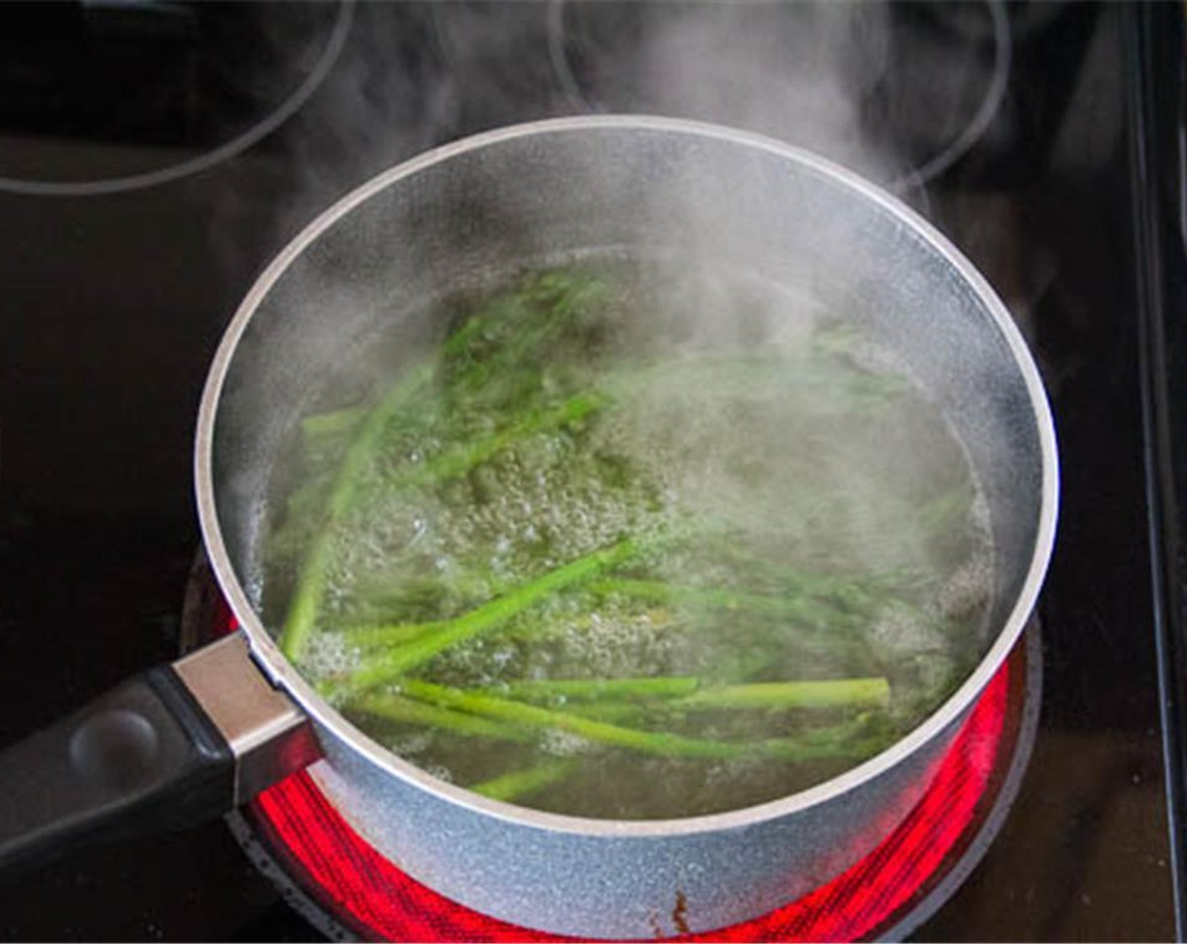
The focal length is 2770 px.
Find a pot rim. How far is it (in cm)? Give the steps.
Location: (561, 821)
Opposite edges: (200, 476), (1055, 517)
Apparent span = sqrt((1055 - 200)**2 + (517 - 476)**2) = 856 px
Real span ~ 19.1 cm
Distance from the camera = focal length * real span / apparent span = 2770 * 19.1 / 856 = 61.8 cm
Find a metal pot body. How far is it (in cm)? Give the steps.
Location: (695, 223)
Opposite edges: (611, 116), (641, 935)
Apparent span = sqrt((641 - 611)**2 + (935 - 116)**2) = 820 px
Real span ~ 20.4 cm
Distance from the camera = focal length * real span / apparent span = 2770 * 20.4 / 820 = 68.9 cm
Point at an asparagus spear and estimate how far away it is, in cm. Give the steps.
Location: (643, 738)
Opposite edges: (401, 689), (864, 753)
Apparent span = sqrt((864 - 401)**2 + (753 - 689)**2) = 467 px
Real span ~ 11.2 cm
Distance from the camera = focal length * real span / apparent span = 2770 * 11.2 / 467 = 66.4 cm
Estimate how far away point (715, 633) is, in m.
0.680
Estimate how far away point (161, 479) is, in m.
0.729
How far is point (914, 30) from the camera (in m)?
0.820
